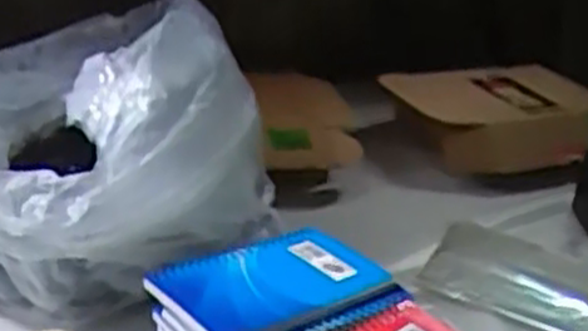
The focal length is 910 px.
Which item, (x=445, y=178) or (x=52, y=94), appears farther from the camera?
(x=445, y=178)

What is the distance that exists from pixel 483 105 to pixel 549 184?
171 millimetres

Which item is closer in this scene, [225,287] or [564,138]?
[225,287]

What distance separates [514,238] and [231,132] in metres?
0.41

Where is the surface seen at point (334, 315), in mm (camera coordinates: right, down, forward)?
(23, 86, 526)

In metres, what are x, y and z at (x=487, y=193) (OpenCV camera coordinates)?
(0.249, 0.036, 1.167)

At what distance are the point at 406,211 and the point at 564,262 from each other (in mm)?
203

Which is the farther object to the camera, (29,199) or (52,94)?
(52,94)

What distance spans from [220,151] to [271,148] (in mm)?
306

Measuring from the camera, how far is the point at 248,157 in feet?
2.98

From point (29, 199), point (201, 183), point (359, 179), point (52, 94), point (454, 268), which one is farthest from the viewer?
point (359, 179)

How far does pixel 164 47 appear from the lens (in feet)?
2.86

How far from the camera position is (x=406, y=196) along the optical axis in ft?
3.81

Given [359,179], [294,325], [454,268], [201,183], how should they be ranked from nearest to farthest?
1. [294,325]
2. [201,183]
3. [454,268]
4. [359,179]

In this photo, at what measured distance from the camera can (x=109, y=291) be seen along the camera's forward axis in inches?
33.67

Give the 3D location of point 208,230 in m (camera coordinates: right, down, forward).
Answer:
(-0.076, 0.058, 0.828)

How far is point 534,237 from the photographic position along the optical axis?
108.5cm

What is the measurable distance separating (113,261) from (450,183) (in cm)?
50.6

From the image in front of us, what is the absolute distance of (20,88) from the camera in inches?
33.87

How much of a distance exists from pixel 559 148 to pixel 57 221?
2.507 ft

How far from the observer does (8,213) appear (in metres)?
0.69

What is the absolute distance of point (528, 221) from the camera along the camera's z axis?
1105 mm

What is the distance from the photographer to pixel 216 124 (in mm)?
808
